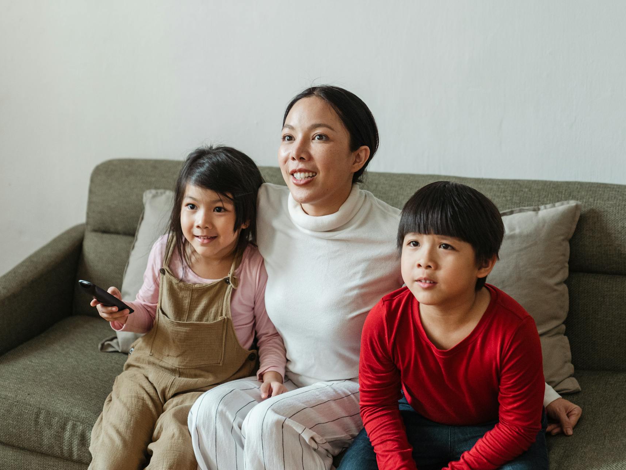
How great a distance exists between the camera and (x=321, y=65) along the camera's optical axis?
78.6 inches

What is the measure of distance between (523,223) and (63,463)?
133 cm

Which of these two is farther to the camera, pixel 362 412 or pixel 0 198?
pixel 0 198

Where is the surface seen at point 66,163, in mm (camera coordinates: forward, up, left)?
(2472, 298, 1032)

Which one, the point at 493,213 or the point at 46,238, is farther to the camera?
the point at 46,238

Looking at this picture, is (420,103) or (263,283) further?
(420,103)

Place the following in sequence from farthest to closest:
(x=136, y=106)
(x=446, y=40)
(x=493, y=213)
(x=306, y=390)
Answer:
(x=136, y=106) > (x=446, y=40) > (x=306, y=390) > (x=493, y=213)

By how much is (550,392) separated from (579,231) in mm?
465

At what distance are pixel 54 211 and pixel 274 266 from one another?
4.80ft

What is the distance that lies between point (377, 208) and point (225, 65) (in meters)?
1.00

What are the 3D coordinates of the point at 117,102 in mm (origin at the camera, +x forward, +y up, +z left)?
(2336, 525, 775)

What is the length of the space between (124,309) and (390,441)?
713mm

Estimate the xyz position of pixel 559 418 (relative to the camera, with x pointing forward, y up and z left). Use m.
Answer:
(1.30, -0.41, -0.55)

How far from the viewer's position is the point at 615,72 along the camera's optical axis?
169 centimetres

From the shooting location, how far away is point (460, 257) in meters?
1.09

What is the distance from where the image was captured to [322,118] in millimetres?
1349

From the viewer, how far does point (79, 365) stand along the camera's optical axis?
66.8 inches

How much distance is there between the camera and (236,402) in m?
1.31

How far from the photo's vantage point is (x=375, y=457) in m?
1.20

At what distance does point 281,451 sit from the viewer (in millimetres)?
1189

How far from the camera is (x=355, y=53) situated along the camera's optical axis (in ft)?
6.39

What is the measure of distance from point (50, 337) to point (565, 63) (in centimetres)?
180

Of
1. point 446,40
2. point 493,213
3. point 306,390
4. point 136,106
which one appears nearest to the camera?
point 493,213
